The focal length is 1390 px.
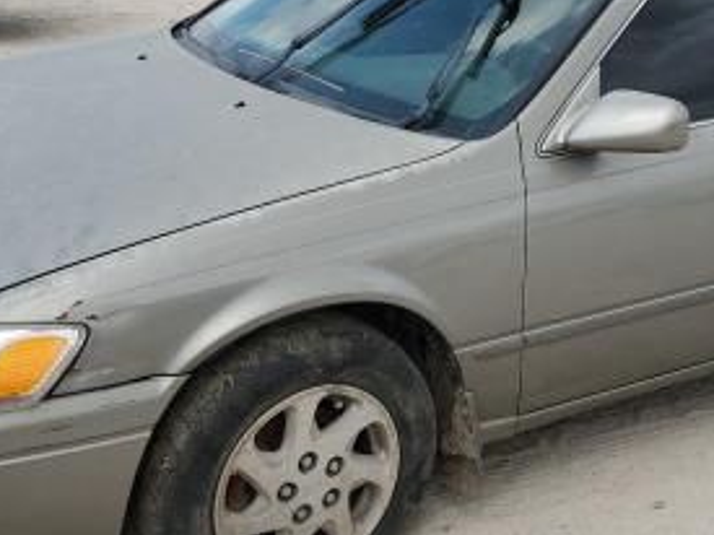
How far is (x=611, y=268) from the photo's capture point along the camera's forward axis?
3.47 meters

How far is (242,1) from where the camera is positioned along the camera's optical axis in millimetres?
4318

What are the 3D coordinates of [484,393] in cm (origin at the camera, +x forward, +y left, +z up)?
(340, -31, -31)

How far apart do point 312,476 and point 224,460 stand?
0.82ft

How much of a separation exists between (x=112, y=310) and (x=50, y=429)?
0.26 metres

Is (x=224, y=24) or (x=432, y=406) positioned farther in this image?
(x=224, y=24)

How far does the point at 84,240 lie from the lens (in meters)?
2.92

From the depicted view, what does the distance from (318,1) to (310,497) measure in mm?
1510

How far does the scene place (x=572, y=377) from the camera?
11.6ft

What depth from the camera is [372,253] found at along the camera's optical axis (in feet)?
10.2

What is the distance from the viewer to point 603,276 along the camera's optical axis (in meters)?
3.46

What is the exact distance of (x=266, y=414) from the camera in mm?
3043

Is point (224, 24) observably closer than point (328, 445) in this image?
No

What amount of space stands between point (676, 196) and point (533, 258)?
0.47m

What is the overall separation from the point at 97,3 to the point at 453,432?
9.55 meters

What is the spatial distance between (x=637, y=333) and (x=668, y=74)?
680 millimetres

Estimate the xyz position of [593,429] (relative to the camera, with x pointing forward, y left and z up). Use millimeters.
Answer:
(4085, -698, -479)

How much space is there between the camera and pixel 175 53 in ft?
13.4

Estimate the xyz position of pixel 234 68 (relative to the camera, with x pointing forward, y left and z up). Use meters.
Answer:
(3.85, 0.33, 0.55)

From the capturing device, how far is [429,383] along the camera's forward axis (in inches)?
135
